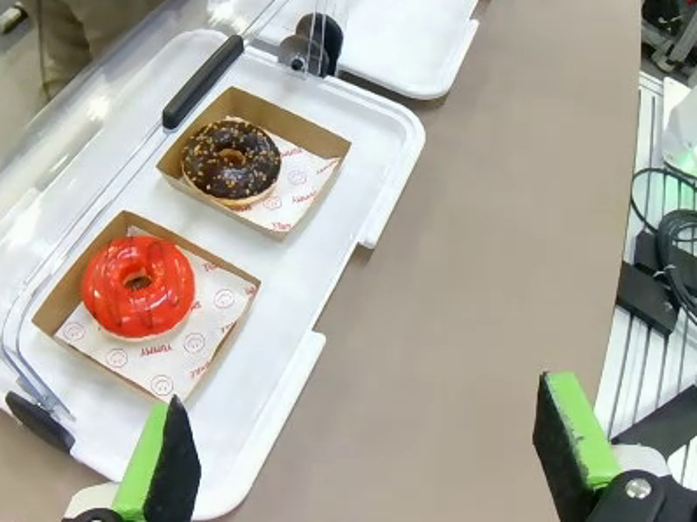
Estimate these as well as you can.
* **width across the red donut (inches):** 4
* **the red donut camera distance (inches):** 20
